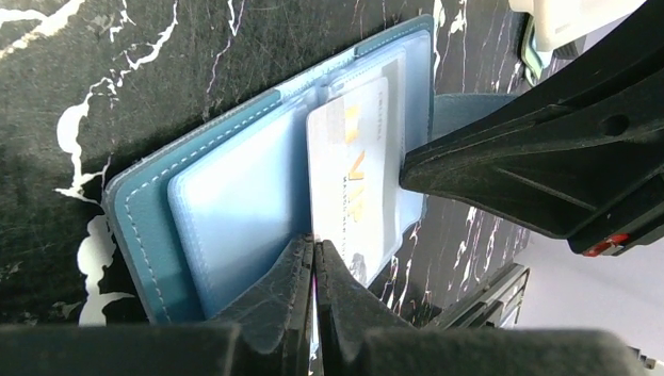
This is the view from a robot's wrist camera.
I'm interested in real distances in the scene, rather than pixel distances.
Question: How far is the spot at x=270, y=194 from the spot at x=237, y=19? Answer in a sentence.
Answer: Measured in 3D, the distance from the spot at x=270, y=194 to the spot at x=237, y=19 is 0.046 m.

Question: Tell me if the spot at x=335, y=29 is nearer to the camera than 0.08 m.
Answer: no

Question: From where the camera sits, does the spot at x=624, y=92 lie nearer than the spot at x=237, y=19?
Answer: no

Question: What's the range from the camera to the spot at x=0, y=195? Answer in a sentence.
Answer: Along the camera's viewing axis, the spot at x=0, y=195 is 0.077 m out.

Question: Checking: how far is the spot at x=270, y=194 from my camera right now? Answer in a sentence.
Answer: From the lens, the spot at x=270, y=194 is about 0.129 m away.

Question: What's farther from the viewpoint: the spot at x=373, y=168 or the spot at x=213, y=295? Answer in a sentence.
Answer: In terms of distance to the camera, between the spot at x=373, y=168 and the spot at x=213, y=295 the larger belongs to the spot at x=373, y=168.

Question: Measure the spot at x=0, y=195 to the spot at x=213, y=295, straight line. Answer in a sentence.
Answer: The real-world distance between the spot at x=0, y=195 and the spot at x=213, y=295 is approximately 0.052 m.

